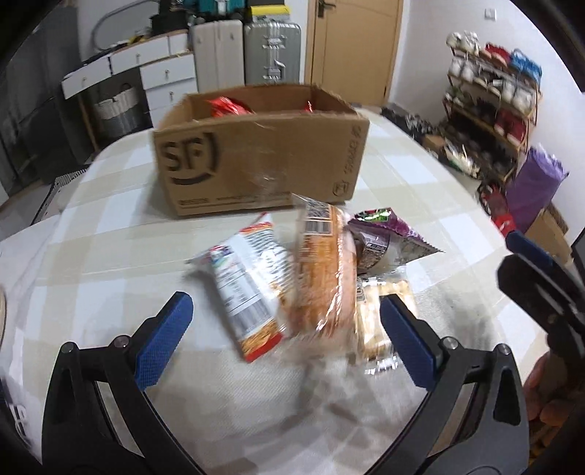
In this image, the depth of the wrapped bread loaf @ column 325, row 270 is roughly 5.6 inches.
Between the purple pouch @ column 387, row 238 and the cardboard box @ column 263, row 154, the one lying at greater depth is the cardboard box.
Relative to the camera, point column 459, row 248 sits at a depth of 9.3 inches.
Between the white-and-orange packet @ column 248, row 292 and the checked tablecloth @ column 109, row 234, the lens is nearest to the white-and-orange packet.
In the depth comparison of point column 199, row 57 and point column 366, row 415, the closer one is point column 366, row 415.
In this image, the depth of point column 193, row 277 is roughly 8.1 inches.
Measured point to point, the cardboard box @ column 263, row 154 and the purple pouch @ column 387, row 238 are 5.1 inches apart.
The checked tablecloth @ column 109, row 234 and the wrapped bread loaf @ column 325, row 270 are 11.2 inches apart.
